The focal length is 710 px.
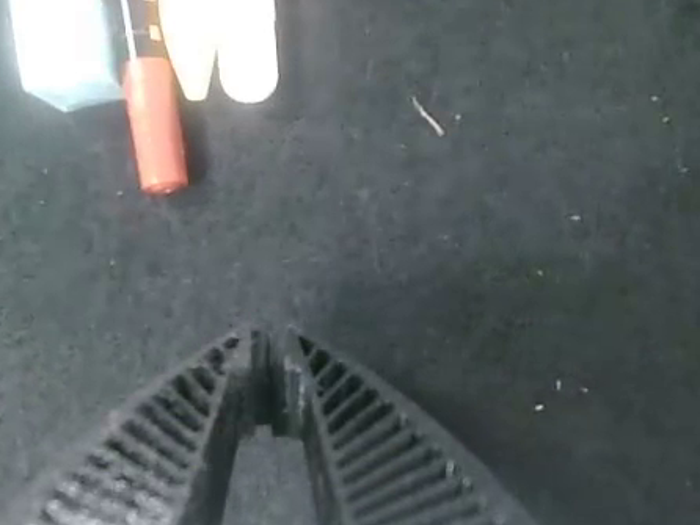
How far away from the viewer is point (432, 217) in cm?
14.1

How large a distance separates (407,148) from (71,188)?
0.070 metres

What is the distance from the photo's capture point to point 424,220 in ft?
0.462

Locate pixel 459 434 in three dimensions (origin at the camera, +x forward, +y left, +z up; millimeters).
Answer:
(139, -21, -33)

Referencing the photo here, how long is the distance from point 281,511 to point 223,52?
0.298ft

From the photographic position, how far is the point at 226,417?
0.362 ft

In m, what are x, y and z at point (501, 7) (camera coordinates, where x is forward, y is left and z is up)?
(0.140, -0.029, 0.050)

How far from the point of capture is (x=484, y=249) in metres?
0.140

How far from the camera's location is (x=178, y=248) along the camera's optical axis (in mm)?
144

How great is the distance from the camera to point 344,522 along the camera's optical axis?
8.8 centimetres

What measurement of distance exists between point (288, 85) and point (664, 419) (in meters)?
0.096

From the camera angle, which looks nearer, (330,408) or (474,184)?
(330,408)

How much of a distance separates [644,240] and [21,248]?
0.410 feet

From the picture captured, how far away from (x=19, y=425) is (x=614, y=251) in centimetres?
12.4

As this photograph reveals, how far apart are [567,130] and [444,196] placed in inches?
1.03

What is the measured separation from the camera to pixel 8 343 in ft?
0.483

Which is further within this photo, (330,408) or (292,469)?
(292,469)

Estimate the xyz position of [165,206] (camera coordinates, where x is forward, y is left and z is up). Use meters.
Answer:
(0.145, 0.038, 0.012)

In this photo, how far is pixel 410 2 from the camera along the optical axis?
141 millimetres

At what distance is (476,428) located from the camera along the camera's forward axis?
0.139 m
